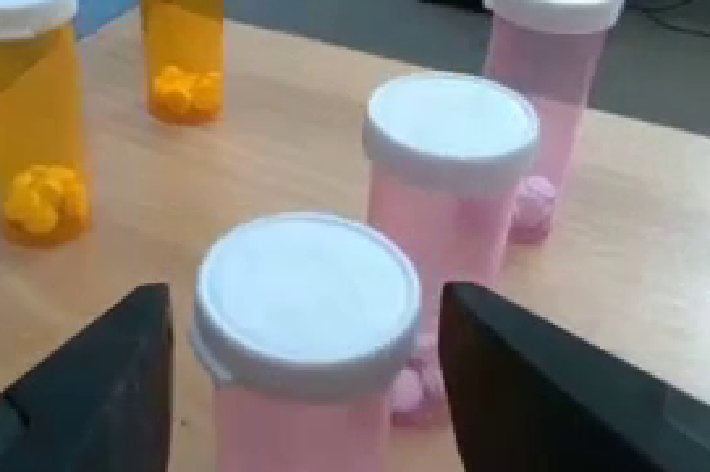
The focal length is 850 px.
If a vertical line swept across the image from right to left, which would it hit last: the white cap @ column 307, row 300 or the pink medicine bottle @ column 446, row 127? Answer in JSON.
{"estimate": "the white cap"}
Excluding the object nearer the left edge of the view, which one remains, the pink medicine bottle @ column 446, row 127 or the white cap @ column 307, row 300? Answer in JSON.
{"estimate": "the pink medicine bottle"}
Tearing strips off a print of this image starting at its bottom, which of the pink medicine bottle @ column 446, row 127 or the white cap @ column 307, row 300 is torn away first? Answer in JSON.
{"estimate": "the white cap"}
